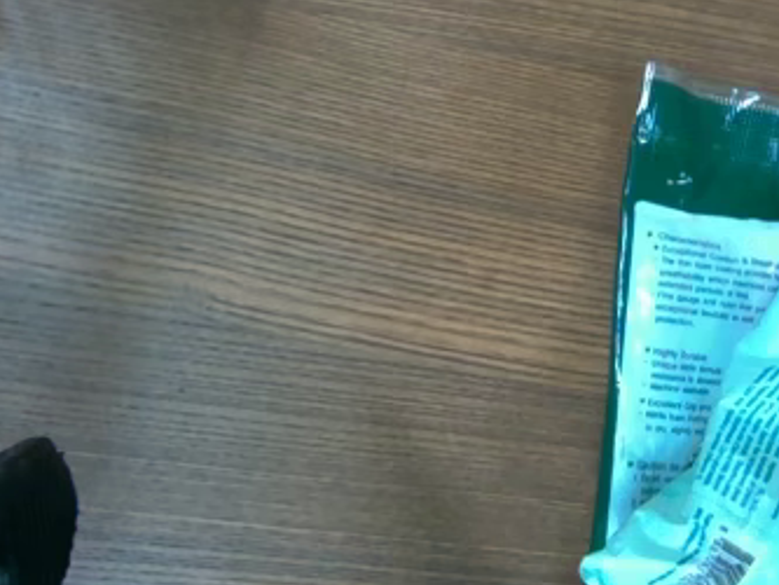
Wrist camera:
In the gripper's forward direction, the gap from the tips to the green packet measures 16.0 cm.
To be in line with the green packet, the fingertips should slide 9.4 cm right.
